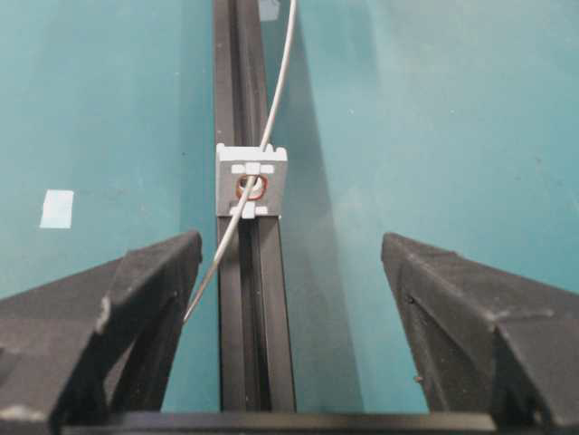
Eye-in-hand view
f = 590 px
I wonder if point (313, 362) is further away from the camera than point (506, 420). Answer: Yes
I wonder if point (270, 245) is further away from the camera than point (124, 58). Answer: No
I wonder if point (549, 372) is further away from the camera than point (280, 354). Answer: No
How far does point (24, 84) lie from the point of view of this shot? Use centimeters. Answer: Approximately 25.9 cm.
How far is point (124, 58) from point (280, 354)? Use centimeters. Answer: 17.8 cm
